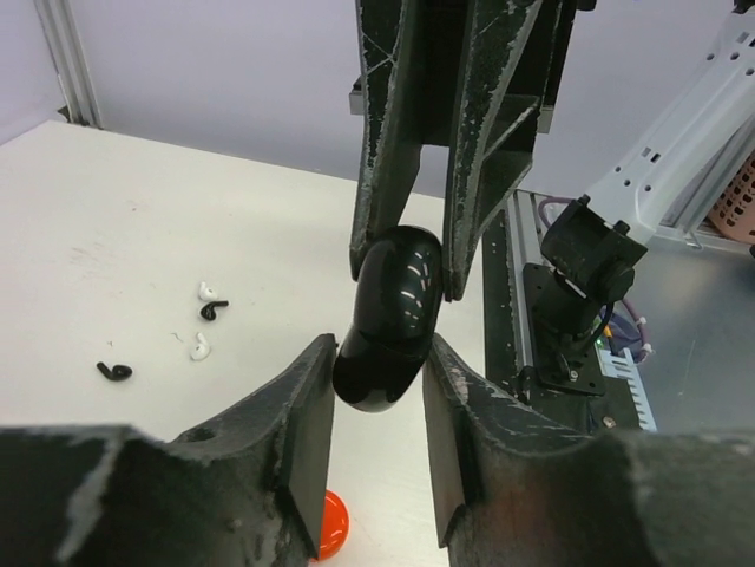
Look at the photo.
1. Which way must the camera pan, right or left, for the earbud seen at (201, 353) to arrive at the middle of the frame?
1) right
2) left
2
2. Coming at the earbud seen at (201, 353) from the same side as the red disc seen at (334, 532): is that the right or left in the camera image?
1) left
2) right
2
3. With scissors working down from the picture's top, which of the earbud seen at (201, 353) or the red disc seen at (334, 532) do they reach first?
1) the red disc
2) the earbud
2
